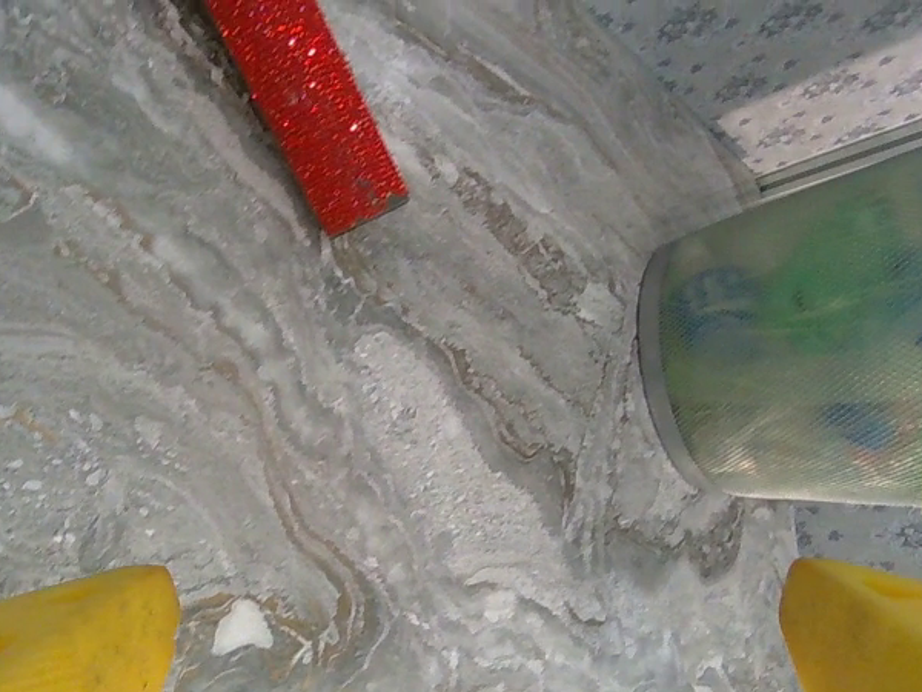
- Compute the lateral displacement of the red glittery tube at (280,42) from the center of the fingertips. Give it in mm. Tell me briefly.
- 72 mm left, roughly.
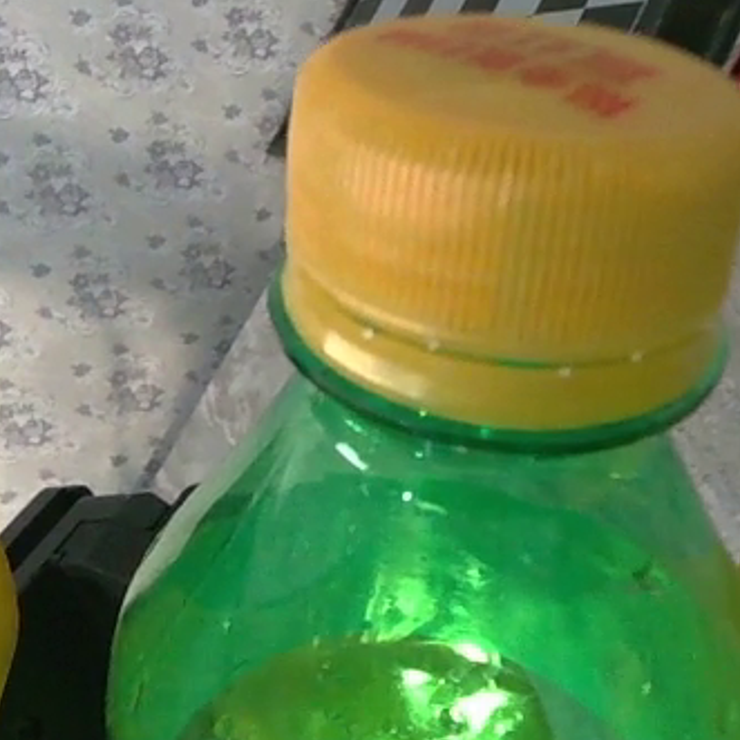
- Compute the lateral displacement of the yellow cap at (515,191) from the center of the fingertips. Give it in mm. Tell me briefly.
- 7 mm right, roughly.
